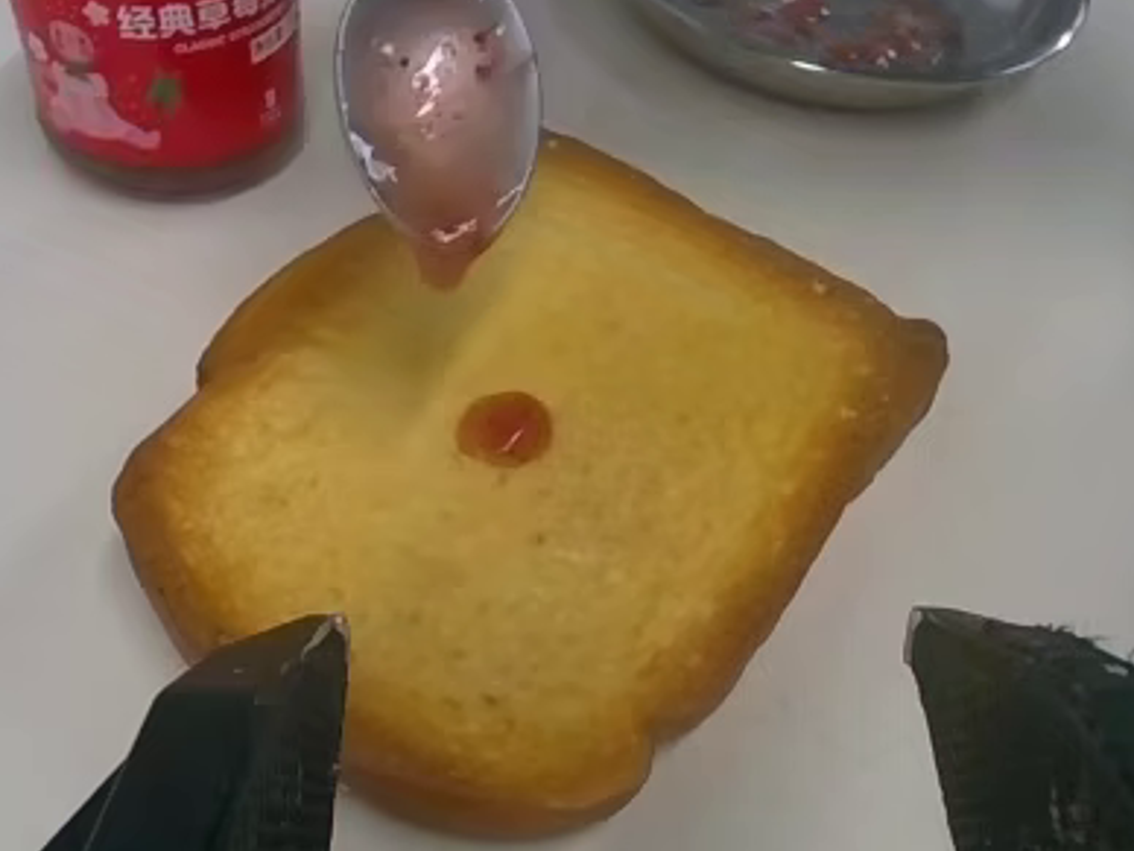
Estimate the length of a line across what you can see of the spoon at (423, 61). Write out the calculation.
Real span: about 2.8 cm
Endpoints: (337, 61), (536, 61)
Span in pixels = 536 - 337 = 199 px
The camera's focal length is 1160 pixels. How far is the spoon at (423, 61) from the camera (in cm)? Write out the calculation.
Distance = focal length * real span / span in pixels = 1160 * 2.8 / 199 = 16.3 cm
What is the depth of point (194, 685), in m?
0.082
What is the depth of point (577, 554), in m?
0.185
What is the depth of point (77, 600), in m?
0.192
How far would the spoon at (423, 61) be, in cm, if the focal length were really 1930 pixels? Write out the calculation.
Distance = focal length * real span / span in pixels = 1930 * 2.8 / 199 = 27.2 cm
